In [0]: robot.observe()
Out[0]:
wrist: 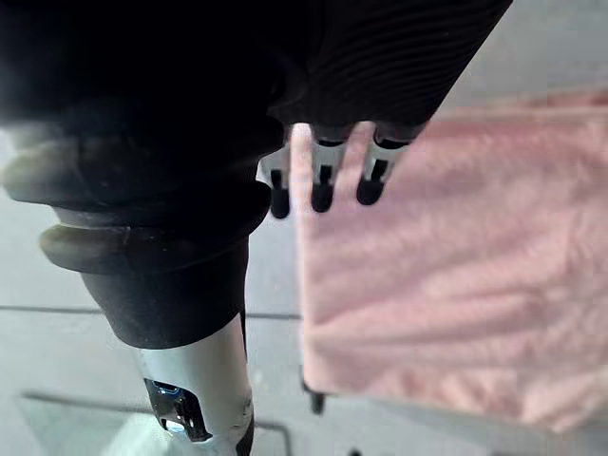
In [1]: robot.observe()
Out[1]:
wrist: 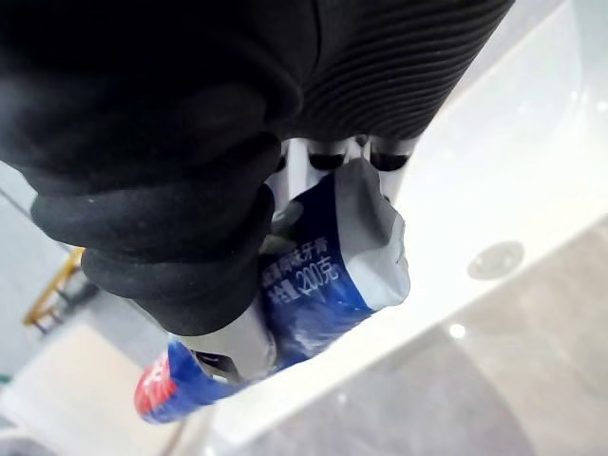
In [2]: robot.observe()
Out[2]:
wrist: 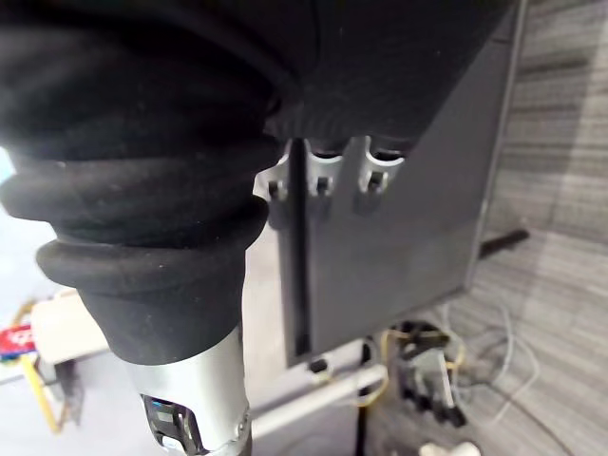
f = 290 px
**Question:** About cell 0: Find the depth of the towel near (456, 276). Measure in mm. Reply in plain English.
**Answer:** The camera sees the towel near (456, 276) at a depth of 256 mm.

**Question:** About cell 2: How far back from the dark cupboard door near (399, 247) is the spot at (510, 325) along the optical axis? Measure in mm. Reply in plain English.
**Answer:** From the camera, the spot at (510, 325) is more distant than the dark cupboard door near (399, 247) by 279 mm.

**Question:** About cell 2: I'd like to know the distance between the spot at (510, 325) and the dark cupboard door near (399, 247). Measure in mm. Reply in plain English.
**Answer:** Measured in 3D, the distance from the spot at (510, 325) to the dark cupboard door near (399, 247) is 507 mm.

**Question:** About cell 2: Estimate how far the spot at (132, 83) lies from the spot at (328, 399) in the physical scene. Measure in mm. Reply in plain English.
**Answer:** The distance separating the spot at (328, 399) and the spot at (132, 83) is roughly 1233 mm.

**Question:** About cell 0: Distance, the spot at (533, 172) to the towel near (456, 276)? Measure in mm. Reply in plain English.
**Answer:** From the spot at (533, 172) to the towel near (456, 276) it is 116 mm.

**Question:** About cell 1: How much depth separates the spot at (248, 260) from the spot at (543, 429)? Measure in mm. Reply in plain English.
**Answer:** Relative to the camera, the spot at (543, 429) is deeper than the spot at (248, 260) by 88 mm.

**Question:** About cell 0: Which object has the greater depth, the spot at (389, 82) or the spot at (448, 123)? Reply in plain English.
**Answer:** Between the spot at (389, 82) and the spot at (448, 123), the more distant from the lens is the spot at (448, 123).

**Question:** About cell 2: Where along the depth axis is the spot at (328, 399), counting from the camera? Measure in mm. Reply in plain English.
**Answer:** The picture puts the spot at (328, 399) at a depth of 1090 mm.

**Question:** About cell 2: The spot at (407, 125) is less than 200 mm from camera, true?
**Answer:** yes

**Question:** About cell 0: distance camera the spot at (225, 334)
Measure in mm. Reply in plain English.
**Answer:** From the lens, the spot at (225, 334) is about 71 mm away.

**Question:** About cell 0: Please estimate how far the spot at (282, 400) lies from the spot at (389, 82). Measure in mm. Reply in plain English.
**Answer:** The Euclidean distance from the spot at (282, 400) to the spot at (389, 82) measures 481 mm.

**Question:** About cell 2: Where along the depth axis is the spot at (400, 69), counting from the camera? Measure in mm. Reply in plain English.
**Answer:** The picture puts the spot at (400, 69) at a depth of 63 mm.

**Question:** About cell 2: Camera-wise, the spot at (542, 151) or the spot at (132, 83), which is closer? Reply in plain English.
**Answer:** Weighing the spot at (542, 151) against the spot at (132, 83) for camera distance, the nearer is the spot at (132, 83).

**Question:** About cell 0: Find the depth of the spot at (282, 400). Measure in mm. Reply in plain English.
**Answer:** Measured from the camera, the spot at (282, 400) is 451 mm away.

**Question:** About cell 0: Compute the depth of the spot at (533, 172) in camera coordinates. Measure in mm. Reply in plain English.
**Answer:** The spot at (533, 172) appears at a camera distance of 256 mm.

